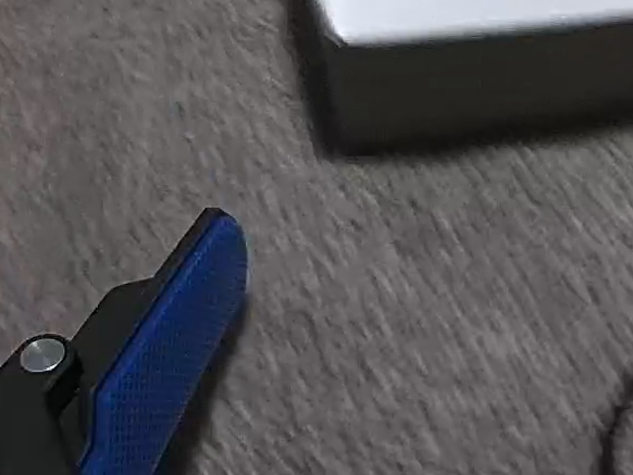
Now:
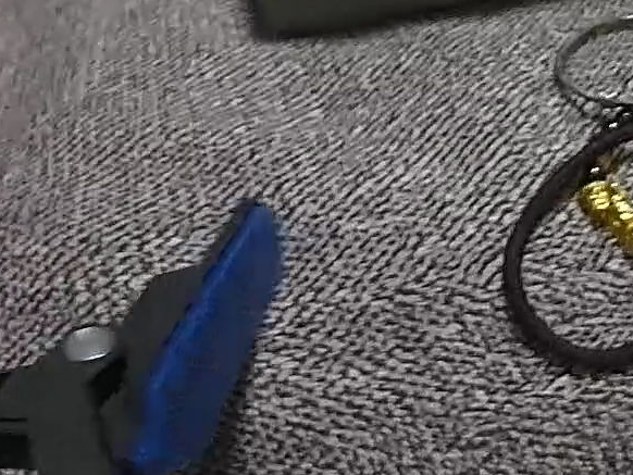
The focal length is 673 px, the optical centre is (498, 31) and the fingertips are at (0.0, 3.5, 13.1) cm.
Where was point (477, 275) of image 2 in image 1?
[571, 459]
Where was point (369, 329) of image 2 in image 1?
out of view
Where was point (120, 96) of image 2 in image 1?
[168, 221]
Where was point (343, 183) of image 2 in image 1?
[428, 351]
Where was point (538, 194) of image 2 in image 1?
[632, 367]
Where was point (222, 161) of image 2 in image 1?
[294, 320]
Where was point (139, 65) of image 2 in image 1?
[189, 179]
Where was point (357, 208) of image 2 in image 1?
[445, 381]
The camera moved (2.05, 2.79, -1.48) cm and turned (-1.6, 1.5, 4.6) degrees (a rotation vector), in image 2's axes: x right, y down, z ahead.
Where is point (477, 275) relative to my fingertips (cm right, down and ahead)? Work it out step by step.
Same point in image 1: (571, 459)
Lens distortion: too large to triangulate
Estimated depth ~ 12.2 cm
Right of the camera ~ -0.4 cm
Down from the camera ~ 4.7 cm
Offset = (right, down, depth) - fingertips = (-0.4, 4.7, 12.2) - (0.0, 3.5, 13.1) = (-0.4, 1.2, -0.9) cm
Between the fingers? yes
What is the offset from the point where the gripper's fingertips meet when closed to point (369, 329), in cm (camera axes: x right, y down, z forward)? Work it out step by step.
Same point in image 1: out of view, so can't triangulate
Estimated depth ~ 11.1 cm
Right of the camera ~ -2.3 cm
Down from the camera ~ 5.4 cm
Offset = (right, down, depth) - fingertips = (-2.3, 5.4, 11.1) - (0.0, 3.5, 13.1) = (-2.3, 1.9, -2.0) cm
Between the fingers? maybe
